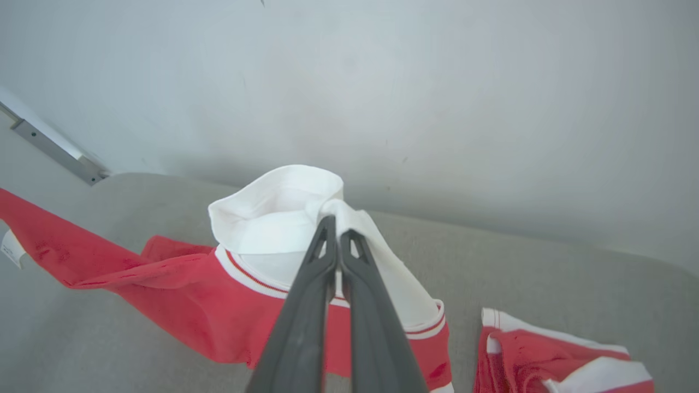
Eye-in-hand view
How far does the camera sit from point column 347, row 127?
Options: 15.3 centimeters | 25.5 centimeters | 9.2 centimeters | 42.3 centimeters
42.3 centimeters
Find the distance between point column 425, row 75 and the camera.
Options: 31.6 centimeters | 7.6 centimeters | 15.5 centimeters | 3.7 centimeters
31.6 centimeters
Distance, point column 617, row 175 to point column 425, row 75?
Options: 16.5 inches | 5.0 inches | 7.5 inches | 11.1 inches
11.1 inches
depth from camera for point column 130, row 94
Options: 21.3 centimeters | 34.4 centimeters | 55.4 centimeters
55.4 centimeters
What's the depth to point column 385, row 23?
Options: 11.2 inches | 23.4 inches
11.2 inches
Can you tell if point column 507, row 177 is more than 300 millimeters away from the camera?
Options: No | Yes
Yes
